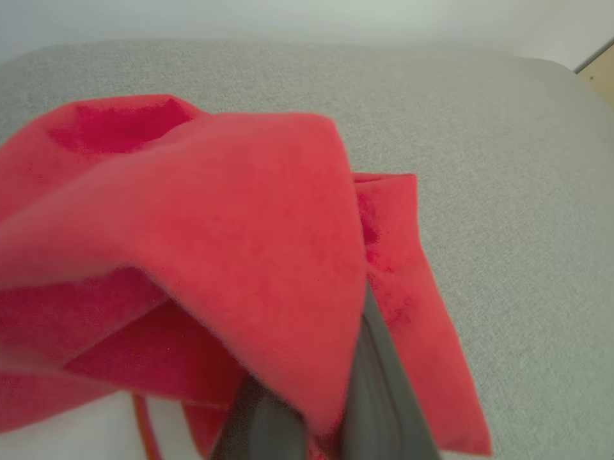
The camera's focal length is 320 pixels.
Depth reading at the seat at pixel x=508, y=128? No need to be exact. Roughly 34 centimetres from the viewpoint.
Say which is nearer to the lens: the point at x=522, y=414 or the point at x=204, y=69. Should be the point at x=522, y=414.
What is the distance between the camera and the point at x=507, y=275? No need to be exact. I'd estimate 25 centimetres.
Which has the larger distance to the camera, the point at x=423, y=152 or the point at x=162, y=86? The point at x=423, y=152 is farther.
How far from the seat at pixel x=508, y=128 is the point at x=423, y=152? No need to be exact. approx 14 centimetres
Estimate how far from the lens the point at x=569, y=237 is. No need to be exact. Its depth is about 29 centimetres.
So how far away from us is the point at x=423, y=157 in this picture? No need to be exact. Roughly 28 centimetres from the viewpoint.
